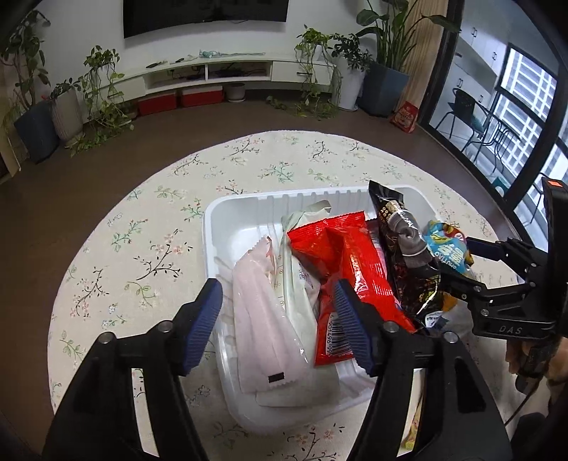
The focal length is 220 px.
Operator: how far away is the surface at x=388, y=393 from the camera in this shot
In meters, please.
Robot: Approximately 0.042 meters
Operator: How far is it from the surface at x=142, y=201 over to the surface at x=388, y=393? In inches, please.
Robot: Approximately 10.8 inches
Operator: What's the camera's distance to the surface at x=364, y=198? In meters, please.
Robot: Approximately 0.229 meters
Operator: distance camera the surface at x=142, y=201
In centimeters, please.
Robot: Approximately 22.3 centimeters
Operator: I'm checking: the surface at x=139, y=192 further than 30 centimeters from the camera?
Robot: No
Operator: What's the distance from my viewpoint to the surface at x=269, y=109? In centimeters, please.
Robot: Approximately 158.3 centimeters
